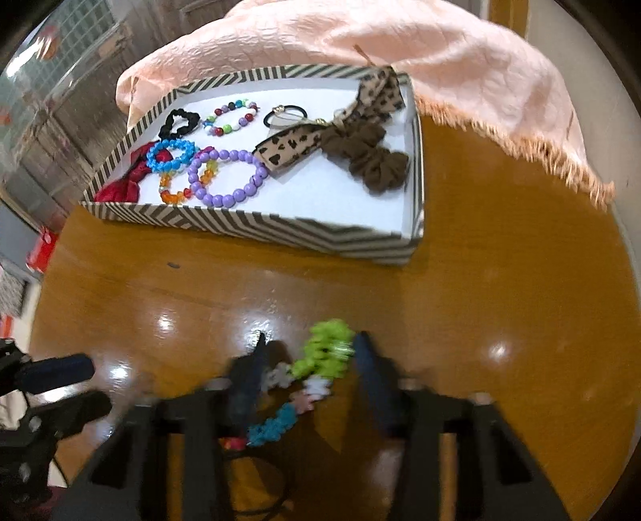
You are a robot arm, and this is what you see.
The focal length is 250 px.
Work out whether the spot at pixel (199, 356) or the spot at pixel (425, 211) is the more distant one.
the spot at pixel (425, 211)
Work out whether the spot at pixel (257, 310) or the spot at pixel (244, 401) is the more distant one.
the spot at pixel (257, 310)
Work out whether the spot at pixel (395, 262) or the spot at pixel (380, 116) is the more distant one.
the spot at pixel (380, 116)
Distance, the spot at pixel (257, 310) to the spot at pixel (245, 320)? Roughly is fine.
about 1 cm
